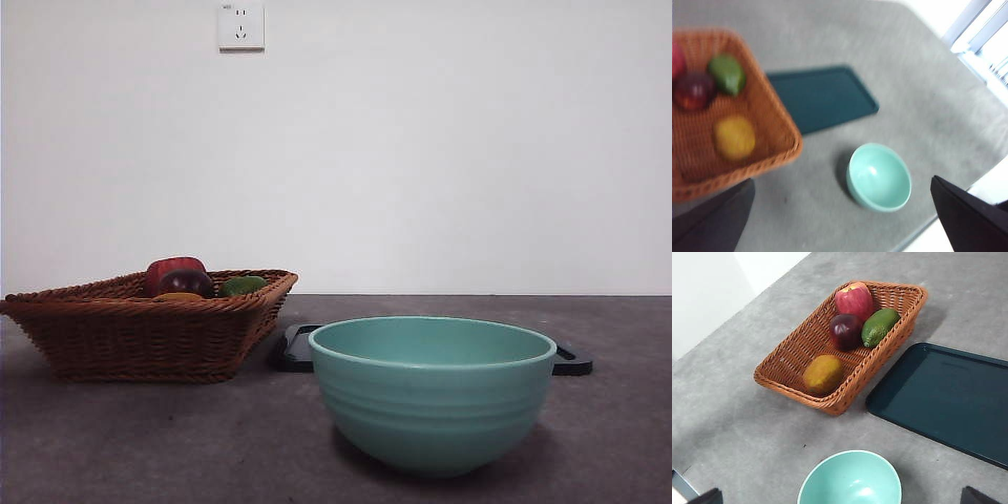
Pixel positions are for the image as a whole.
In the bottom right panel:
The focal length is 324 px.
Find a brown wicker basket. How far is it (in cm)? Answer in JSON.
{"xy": [793, 355], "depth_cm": 59.3}
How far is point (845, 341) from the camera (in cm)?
56.4
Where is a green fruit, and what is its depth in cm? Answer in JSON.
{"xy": [880, 326], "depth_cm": 53.3}
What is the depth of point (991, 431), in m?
0.414
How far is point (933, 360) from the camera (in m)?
0.524
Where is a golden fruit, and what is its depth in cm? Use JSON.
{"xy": [823, 374], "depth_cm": 51.0}
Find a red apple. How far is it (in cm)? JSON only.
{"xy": [854, 300], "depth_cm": 57.9}
